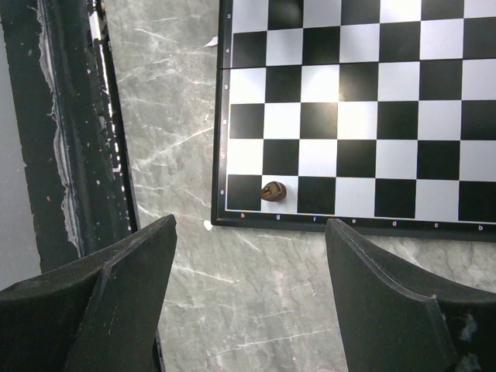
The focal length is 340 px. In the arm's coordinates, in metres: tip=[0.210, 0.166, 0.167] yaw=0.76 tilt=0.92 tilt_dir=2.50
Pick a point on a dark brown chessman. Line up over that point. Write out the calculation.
Dark brown chessman: at (273, 193)
Where the gripper would land: (291, 211)
Offset right in the image ≈ -0.009 m
Offset up in the image ≈ 0.015 m
Image right, in the arm's axes = (cos(yaw), sin(yaw)) = (cos(0.76), sin(0.76)) = (0.725, 0.689)
Image up, in the arm's axes = (-sin(yaw), cos(yaw)) = (-0.689, 0.725)
Move = offset right · image right + offset up · image up = -0.009 · (0.725, 0.689) + 0.015 · (-0.689, 0.725) = (-0.017, 0.005) m
Target = tip + move = (0.210, 0.166) + (-0.017, 0.005) = (0.193, 0.171) m
Length of the move = √((-0.017)² + 0.005²) = 0.018 m
Lined up already (within 0.02 m)? 0.018 < 0.02, so yes
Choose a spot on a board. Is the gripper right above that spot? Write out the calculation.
Board: at (396, 101)
Where the gripper would land: (291, 211)
Offset right in the image ≈ 0.086 m
Offset up in the image ≈ 0.089 m
Image right, in the arm's axes = (cos(yaw), sin(yaw)) = (cos(0.76), sin(0.76)) = (0.725, 0.689)
Image up, in the arm's axes = (-sin(yaw), cos(yaw)) = (-0.689, 0.725)
Move = offset right · image right + offset up · image up = 0.086 · (0.725, 0.689) + 0.089 · (-0.689, 0.725) = (0.001, 0.124) m
Target = tip + move = (0.210, 0.166) + (0.001, 0.124) = (0.211, 0.290) m
Length of the move = √(0.001² + 0.124²) = 0.124 m
Lined up (within 0.02 m)? 0.124 ≥ 0.02, so no
